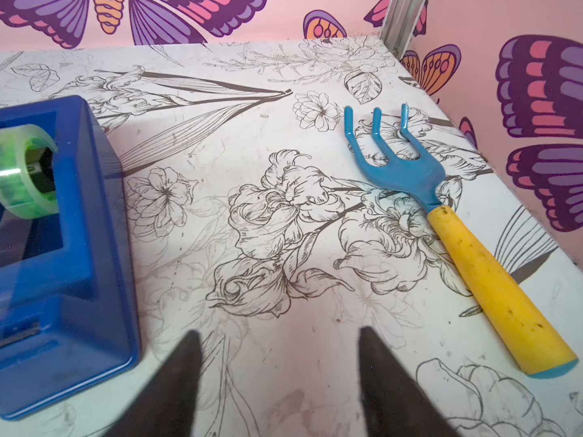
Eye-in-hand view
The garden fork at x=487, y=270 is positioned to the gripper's right.
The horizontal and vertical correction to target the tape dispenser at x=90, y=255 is 93 millimetres left and 2 millimetres up.
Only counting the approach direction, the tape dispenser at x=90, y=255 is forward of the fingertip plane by 43 millimetres.
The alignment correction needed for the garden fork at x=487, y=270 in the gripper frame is 127 millimetres right and 30 millimetres down.
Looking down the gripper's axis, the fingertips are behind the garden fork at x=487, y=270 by 69 millimetres.
